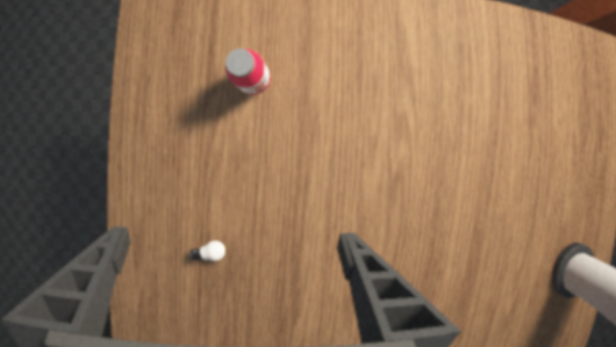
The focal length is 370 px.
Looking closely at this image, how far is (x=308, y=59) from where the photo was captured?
48.7cm

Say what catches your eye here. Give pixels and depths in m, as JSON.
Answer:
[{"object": "bulb", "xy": [208, 251], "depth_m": 0.481}, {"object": "bottle", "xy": [248, 71], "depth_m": 0.385}]

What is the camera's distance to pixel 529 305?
516mm

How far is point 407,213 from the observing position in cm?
50.4

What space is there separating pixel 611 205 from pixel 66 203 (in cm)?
181.5

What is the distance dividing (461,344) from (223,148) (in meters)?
0.475

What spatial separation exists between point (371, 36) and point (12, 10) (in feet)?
6.064

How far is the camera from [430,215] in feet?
1.653

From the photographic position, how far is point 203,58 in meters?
0.486

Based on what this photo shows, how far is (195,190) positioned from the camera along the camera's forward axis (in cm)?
50.0

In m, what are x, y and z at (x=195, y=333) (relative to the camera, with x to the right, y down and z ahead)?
(-0.165, 0.248, 0.518)

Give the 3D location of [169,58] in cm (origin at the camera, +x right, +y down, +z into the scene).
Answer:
(-19.2, -16.7, 48.6)

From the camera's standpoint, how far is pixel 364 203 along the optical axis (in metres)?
0.502

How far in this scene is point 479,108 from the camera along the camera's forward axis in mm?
493

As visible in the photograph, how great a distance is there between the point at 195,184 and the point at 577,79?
24.54 inches
